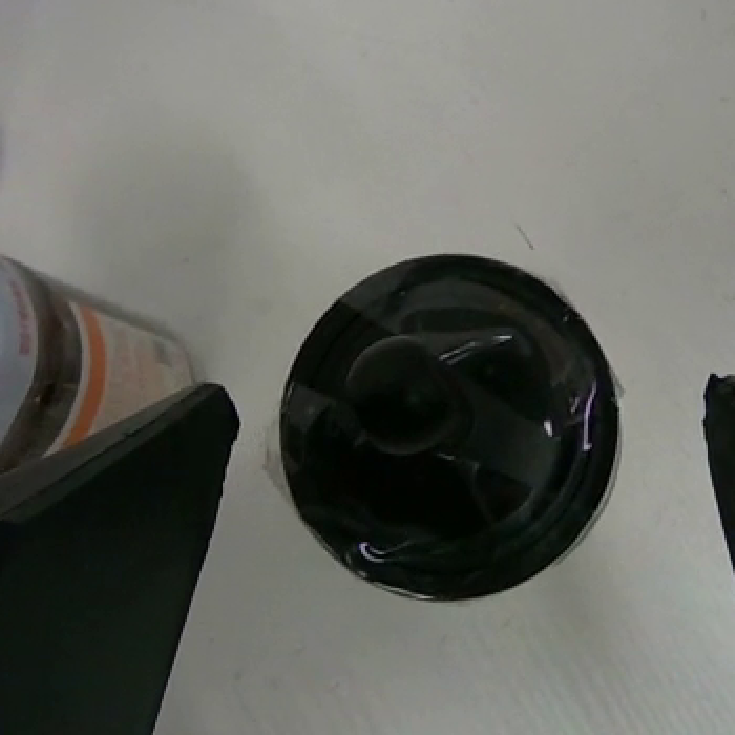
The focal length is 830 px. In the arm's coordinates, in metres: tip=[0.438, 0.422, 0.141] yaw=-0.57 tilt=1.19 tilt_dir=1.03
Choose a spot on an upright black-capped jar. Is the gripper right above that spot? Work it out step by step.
Upright black-capped jar: pixel (450, 423)
Where the gripper would land: (466, 399)
Offset right in the image ≈ -0.002 m
Offset up in the image ≈ -0.007 m
Image right, in the arm's axes = (cos(yaw), sin(yaw)) = (cos(-0.57), sin(-0.57)) = (0.842, -0.540)
Image up, in the arm's axes = (-sin(yaw), cos(yaw)) = (0.540, 0.842)
Move = offset right × image right + offset up × image up = -0.002 × (0.842, -0.540) + (-0.007) × (0.540, 0.842) = (-0.005, -0.005) m
Goal = tip + move = (0.438, 0.422) + (-0.005, -0.005) = (0.433, 0.417) m
Length of the move = √((-0.005)² + (-0.005)²) = 0.007 m
Lined up (within 0.02 m)? 0.007 < 0.02, so yes
